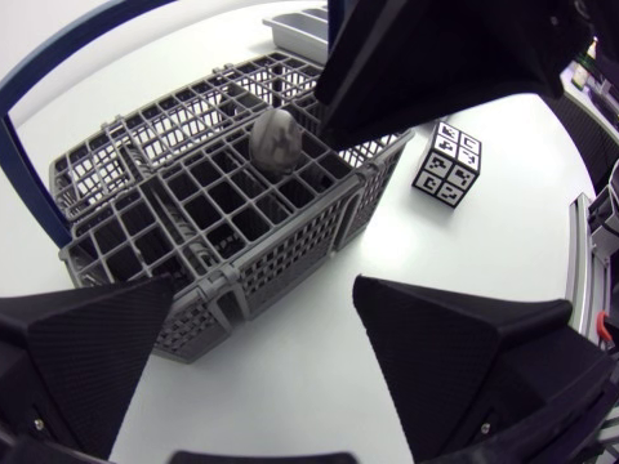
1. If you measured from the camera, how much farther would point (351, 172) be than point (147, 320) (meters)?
0.086
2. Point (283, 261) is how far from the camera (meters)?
0.169
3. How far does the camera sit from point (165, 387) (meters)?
0.188
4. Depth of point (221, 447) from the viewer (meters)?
0.171
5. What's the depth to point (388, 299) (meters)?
0.087
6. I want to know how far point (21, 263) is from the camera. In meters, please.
0.209
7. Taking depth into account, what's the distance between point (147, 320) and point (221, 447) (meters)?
0.165
